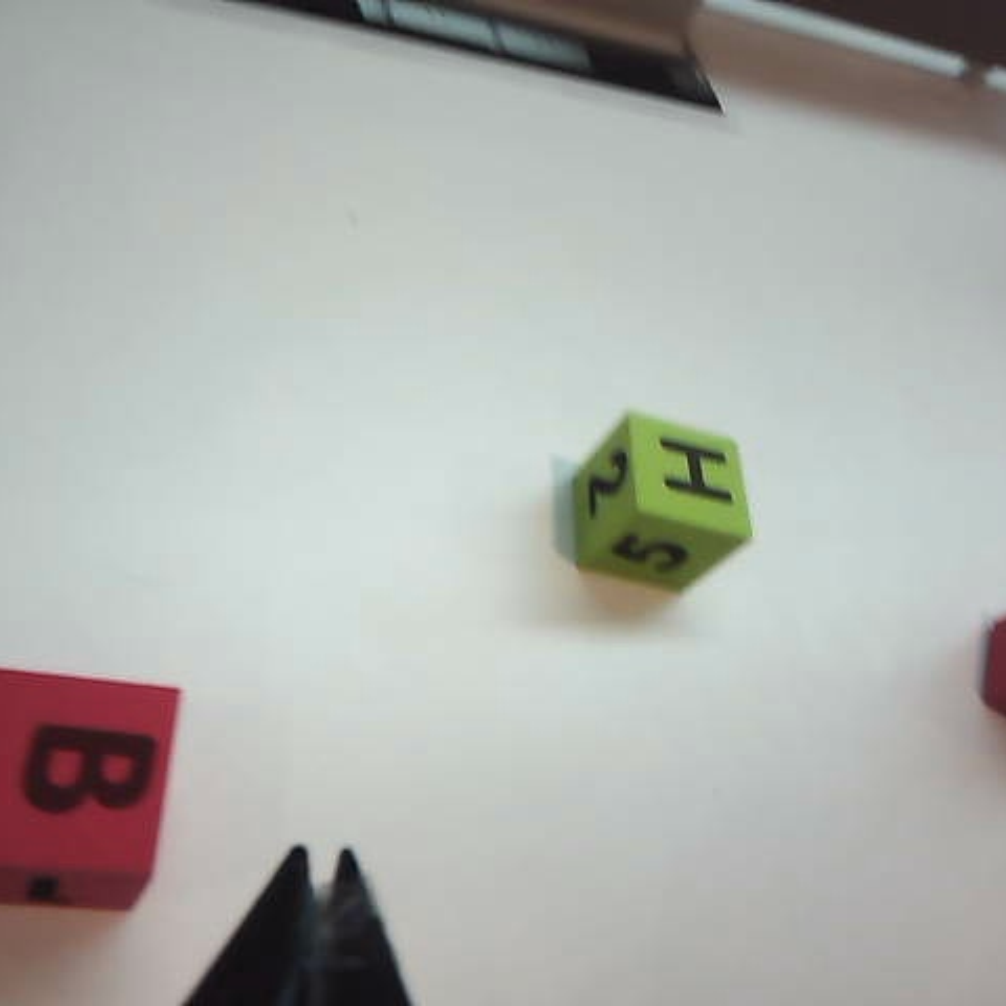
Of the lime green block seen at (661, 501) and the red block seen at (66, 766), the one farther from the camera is the lime green block.
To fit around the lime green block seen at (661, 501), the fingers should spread 74mm.
